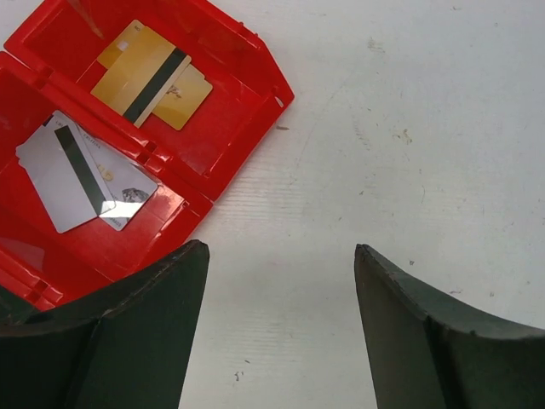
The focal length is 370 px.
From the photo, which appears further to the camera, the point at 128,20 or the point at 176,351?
the point at 128,20

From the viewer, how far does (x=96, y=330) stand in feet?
0.226

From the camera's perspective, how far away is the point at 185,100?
0.349 meters

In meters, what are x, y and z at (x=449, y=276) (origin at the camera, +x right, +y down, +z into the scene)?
(0.181, 0.074, 0.365)

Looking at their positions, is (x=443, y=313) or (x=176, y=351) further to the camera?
(x=176, y=351)

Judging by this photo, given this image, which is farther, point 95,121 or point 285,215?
point 285,215

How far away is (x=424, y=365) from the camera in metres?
0.068

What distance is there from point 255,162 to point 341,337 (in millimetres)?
190

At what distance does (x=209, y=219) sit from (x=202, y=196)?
0.046 m

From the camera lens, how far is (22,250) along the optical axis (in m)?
0.284

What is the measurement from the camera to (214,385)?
0.342 metres

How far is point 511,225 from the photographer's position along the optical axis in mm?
374

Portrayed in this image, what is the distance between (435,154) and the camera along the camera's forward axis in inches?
14.64

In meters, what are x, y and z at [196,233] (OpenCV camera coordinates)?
(-0.071, 0.027, 0.350)

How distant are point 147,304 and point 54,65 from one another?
0.294 m

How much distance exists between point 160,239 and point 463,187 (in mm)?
301

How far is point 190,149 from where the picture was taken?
34.9 centimetres
